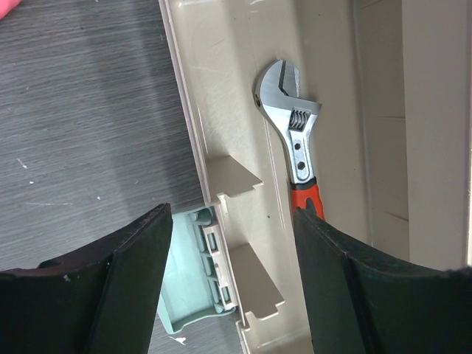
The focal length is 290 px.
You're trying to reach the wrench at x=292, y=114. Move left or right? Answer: right
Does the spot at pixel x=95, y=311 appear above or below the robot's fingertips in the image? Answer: below
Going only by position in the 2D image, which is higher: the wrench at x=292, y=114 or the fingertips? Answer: the wrench at x=292, y=114
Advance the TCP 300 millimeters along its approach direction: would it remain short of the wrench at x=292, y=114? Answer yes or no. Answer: no
